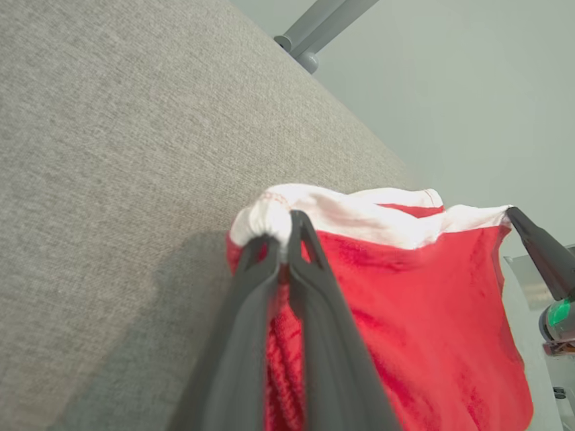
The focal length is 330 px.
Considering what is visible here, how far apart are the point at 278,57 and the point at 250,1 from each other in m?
0.335

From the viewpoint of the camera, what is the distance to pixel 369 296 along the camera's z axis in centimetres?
17.2

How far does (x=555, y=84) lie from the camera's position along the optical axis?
570 mm

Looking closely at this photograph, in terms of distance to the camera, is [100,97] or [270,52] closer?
[100,97]

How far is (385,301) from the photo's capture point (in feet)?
0.589

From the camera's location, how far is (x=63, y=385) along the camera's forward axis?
3.43 inches

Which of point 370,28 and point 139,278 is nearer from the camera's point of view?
point 139,278

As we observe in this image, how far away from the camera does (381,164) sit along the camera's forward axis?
0.287 m

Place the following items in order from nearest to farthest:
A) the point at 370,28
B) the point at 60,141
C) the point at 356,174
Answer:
the point at 60,141 → the point at 356,174 → the point at 370,28

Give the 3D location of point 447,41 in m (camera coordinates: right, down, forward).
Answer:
(0.258, -0.280, 0.524)

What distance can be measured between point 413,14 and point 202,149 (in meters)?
0.497

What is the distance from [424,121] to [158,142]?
64.2cm

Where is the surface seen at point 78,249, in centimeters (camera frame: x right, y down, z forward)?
(-6.5, 1.1, 10.0)

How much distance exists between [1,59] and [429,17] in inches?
22.10

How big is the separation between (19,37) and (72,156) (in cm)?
4.8

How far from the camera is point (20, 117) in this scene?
0.324 feet

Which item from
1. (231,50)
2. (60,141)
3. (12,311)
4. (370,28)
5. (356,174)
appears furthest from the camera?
(370,28)

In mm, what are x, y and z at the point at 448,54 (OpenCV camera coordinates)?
(267, -268, 541)

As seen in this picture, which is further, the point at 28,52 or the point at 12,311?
the point at 28,52

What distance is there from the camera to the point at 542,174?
0.752 meters

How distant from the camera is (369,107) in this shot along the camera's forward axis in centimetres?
64.5

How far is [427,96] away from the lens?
2.012ft

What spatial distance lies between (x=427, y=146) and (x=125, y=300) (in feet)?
2.380
